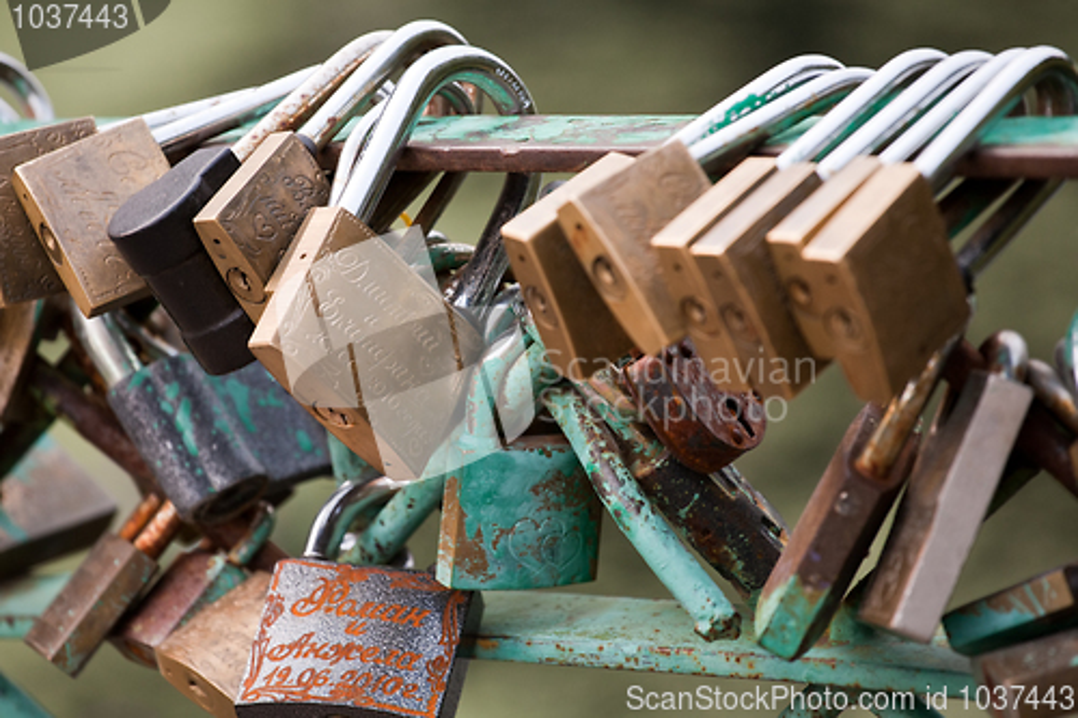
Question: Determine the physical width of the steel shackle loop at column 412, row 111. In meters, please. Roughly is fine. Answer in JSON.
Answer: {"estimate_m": 0.04}

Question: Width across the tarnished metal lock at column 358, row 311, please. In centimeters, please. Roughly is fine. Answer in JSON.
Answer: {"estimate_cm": 5}

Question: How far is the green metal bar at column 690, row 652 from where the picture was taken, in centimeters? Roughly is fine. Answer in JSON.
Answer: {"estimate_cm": 42}

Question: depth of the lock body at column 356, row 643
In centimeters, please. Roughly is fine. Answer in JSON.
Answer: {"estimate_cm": 43}

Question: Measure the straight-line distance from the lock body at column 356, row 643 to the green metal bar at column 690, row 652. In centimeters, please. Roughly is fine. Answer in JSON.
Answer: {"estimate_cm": 8}

